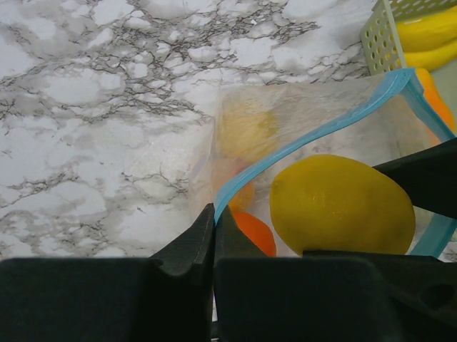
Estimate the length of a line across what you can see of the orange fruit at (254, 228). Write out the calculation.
Real span ≈ 5.5 cm
Edge pixels: (237, 212), (276, 250)
Apparent span = sqrt((276 - 237)^2 + (250 - 212)^2) = 54 px
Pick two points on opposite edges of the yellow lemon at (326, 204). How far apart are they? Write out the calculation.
Real span ≈ 7.1 cm
Edge pixels: (270, 205), (411, 204)
Apparent span = sqrt((411 - 270)^2 + (205 - 204)^2) = 141 px
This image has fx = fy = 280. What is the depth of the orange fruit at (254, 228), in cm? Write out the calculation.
Depth = focal length * real span / apparent span = 280 * 5.5 / 54 = 28.5 cm
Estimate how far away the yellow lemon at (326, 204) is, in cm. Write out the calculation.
Depth = focal length * real span / apparent span = 280 * 7.1 / 141 = 14.1 cm
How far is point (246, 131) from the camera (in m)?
0.368
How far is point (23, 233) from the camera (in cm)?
38.7
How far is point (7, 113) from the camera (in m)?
0.392
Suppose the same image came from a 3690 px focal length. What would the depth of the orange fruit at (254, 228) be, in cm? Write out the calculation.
Depth = focal length * real span / apparent span = 3690 * 5.5 / 54 = 375.8 cm
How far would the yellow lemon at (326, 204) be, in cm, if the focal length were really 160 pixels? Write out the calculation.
Depth = focal length * real span / apparent span = 160 * 7.1 / 141 = 8.1 cm
